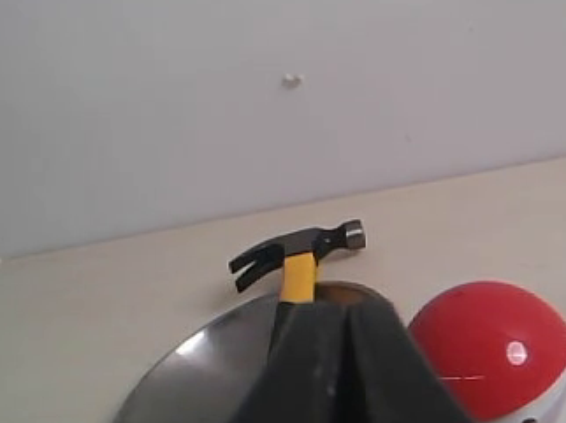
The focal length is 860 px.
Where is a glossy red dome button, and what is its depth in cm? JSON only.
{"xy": [496, 343], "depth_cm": 40.6}
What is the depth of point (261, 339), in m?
0.613
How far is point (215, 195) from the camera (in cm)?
86.8
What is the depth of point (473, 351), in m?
0.406
